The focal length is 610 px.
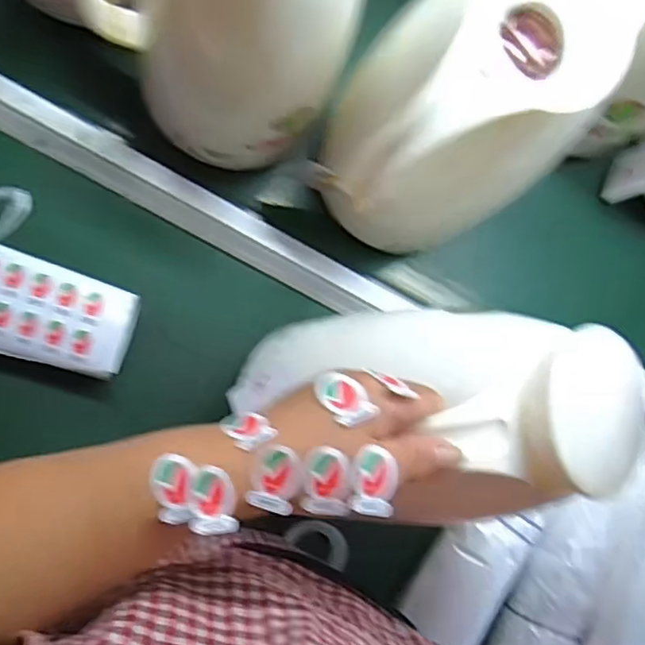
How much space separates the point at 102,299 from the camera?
0.494m

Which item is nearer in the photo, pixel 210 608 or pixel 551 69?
pixel 210 608

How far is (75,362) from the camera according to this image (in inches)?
19.26

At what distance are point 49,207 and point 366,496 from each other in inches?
15.72

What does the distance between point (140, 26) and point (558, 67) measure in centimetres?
27.6

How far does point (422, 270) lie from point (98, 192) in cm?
30.1

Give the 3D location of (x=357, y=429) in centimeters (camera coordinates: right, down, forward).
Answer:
(1.5, 4.9, 27.4)

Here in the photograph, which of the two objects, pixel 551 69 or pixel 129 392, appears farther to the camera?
pixel 129 392

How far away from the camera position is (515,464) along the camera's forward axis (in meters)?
0.325

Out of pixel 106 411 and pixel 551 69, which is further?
pixel 106 411

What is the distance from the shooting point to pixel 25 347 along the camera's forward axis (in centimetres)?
48.3

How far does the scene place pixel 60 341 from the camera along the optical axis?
481 millimetres

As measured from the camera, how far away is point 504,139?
1.458 ft

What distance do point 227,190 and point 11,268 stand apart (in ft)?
0.721

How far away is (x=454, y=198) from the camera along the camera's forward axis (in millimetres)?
520

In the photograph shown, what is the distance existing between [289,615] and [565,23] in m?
0.378

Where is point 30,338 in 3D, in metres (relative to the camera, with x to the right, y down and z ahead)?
(-0.238, 0.013, 0.480)

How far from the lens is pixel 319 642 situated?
10.76 inches

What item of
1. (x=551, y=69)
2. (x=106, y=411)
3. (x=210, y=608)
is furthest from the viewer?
(x=106, y=411)

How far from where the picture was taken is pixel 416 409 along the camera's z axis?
0.989 ft

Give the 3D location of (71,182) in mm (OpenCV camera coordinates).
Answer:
(-217, -118, 529)

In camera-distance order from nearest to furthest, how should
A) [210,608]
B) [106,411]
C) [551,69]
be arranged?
[210,608] < [551,69] < [106,411]

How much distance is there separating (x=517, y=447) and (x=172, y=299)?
13.13 inches
